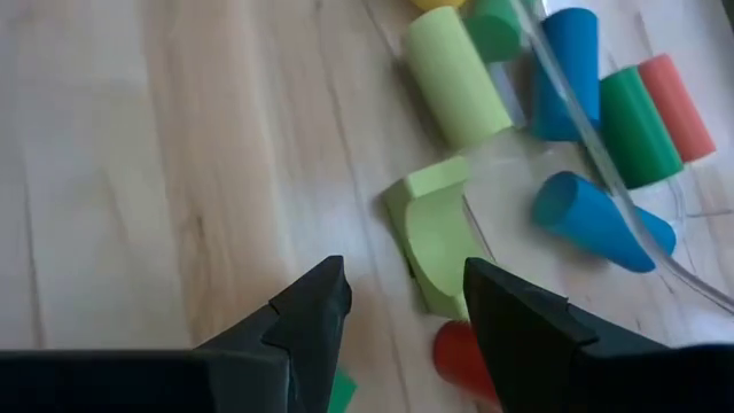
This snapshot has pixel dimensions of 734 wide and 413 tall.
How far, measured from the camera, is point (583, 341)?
0.199ft

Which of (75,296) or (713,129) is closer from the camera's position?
(75,296)

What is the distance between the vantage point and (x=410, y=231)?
0.159 metres

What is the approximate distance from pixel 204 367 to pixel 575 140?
208 millimetres

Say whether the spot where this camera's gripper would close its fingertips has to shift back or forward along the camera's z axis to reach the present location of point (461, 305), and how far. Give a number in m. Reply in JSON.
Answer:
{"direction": "forward", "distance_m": 0.033}

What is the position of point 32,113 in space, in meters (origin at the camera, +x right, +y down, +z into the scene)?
(-0.127, -0.036, 0.137)

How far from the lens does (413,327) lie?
6.51 inches

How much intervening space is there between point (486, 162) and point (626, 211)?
6.9 centimetres

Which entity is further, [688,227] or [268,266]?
[688,227]

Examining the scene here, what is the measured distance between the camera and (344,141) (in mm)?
173

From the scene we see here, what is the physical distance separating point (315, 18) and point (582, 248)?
18.3 centimetres

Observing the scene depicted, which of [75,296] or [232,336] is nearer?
[232,336]

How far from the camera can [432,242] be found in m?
0.164

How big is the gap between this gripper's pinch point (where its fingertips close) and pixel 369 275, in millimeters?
58

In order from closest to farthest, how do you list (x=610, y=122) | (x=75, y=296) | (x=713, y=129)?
(x=75, y=296)
(x=610, y=122)
(x=713, y=129)

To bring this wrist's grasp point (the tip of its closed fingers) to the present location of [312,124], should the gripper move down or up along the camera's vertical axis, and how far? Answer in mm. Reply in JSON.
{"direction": "up", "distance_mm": 57}

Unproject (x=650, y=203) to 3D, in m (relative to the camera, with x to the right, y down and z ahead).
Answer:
(0.169, -0.003, 0.224)

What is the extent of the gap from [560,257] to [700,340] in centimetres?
10.6

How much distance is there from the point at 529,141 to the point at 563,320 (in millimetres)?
158

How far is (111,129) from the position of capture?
0.474 feet

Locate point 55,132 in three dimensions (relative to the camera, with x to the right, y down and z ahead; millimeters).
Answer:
(-120, -28, 138)

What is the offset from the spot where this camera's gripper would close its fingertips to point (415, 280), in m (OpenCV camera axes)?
(0.008, 0.014, 0.061)

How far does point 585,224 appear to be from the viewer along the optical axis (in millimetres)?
170

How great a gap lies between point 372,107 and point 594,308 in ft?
0.516

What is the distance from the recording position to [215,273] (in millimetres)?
146

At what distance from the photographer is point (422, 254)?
162 millimetres

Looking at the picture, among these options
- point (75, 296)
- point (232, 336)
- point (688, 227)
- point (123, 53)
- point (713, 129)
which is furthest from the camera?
point (713, 129)
